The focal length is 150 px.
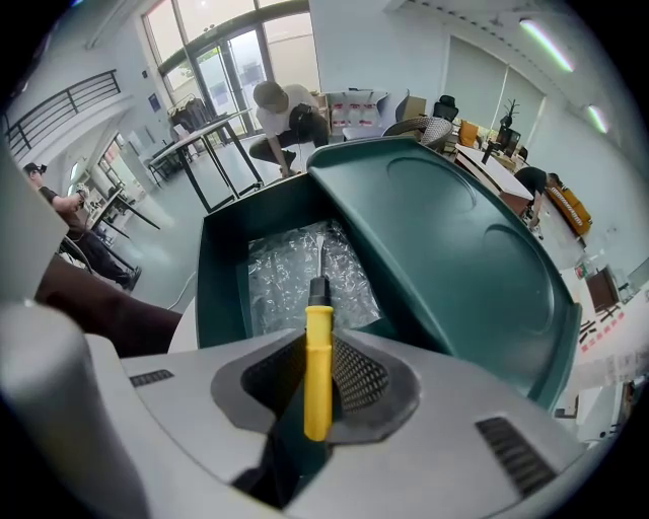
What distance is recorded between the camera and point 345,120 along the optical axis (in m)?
2.160

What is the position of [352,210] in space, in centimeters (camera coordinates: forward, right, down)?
(10.3, 2.1, -3.2)

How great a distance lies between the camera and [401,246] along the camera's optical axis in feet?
0.281

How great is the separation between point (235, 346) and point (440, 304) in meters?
0.110

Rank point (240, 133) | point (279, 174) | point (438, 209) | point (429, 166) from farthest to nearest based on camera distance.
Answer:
point (240, 133)
point (279, 174)
point (429, 166)
point (438, 209)

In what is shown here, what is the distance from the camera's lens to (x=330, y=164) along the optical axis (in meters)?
0.131

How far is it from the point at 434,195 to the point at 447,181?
32 mm

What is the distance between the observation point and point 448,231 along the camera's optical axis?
0.086m

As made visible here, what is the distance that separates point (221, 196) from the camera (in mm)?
1600

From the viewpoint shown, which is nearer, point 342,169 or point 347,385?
point 347,385

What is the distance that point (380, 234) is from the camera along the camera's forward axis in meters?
0.091

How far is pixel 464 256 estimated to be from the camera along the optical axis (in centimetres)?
7.6

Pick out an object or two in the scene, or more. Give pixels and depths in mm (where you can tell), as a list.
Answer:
- yellow-handled screwdriver (316, 364): 85 mm
- open drawer (219, 273)

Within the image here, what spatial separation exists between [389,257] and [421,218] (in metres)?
0.042

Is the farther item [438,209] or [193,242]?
[193,242]

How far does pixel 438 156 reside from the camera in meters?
0.125

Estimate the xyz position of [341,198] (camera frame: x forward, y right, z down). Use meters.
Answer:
(0.109, 0.014, -0.043)

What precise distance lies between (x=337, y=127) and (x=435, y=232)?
3.183 metres
